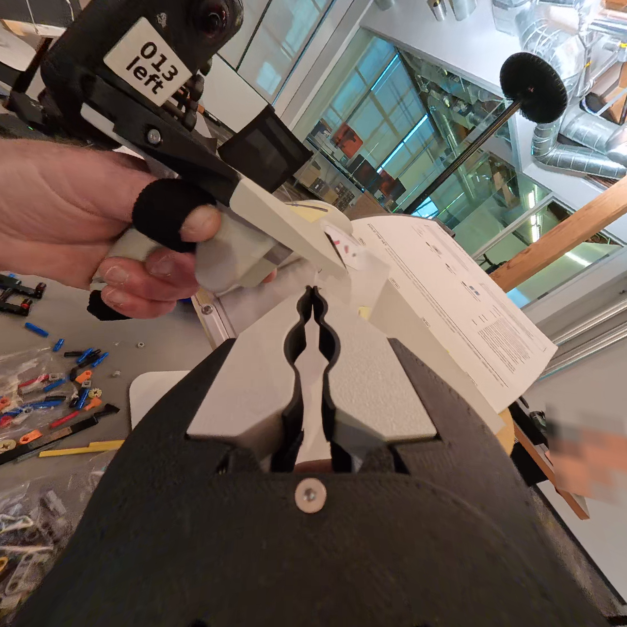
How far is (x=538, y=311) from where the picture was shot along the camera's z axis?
308.3 centimetres

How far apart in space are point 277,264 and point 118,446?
0.956 feet

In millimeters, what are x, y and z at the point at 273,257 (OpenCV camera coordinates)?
(-26, -37, 173)

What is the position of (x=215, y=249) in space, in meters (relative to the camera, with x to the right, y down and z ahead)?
(-0.052, -0.034, 0.138)

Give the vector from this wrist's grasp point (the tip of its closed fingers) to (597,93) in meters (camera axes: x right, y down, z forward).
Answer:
(2.862, -2.203, 2.500)

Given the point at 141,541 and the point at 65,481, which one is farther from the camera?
the point at 65,481

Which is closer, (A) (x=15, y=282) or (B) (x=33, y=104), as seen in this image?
(A) (x=15, y=282)

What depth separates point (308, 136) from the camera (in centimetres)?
492.1

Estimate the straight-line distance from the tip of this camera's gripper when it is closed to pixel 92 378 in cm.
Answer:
33.5

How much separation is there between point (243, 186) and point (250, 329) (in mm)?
66

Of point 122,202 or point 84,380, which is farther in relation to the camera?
point 84,380

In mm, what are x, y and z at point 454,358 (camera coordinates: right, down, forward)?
(149, 48, 278)

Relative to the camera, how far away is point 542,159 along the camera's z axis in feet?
9.490

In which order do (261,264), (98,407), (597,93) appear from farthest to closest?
(597,93) > (98,407) > (261,264)

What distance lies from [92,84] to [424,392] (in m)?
0.193

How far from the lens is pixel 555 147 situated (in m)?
2.776

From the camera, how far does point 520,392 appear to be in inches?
10.95

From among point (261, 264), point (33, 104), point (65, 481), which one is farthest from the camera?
point (33, 104)

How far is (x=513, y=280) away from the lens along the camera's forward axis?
7.206 feet

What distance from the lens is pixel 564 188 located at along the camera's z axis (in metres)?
3.045

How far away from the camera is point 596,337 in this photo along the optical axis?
3.088 metres

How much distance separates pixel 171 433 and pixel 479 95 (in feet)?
16.519

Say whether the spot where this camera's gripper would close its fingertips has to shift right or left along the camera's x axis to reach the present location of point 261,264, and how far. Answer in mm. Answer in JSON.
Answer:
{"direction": "left", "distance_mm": 36}

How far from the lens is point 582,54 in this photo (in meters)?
2.070

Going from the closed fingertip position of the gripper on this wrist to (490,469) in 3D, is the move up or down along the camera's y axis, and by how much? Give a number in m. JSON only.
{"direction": "down", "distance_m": 0.049}

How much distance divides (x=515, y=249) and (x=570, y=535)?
3.549 m

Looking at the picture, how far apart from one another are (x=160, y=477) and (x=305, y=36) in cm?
597.7
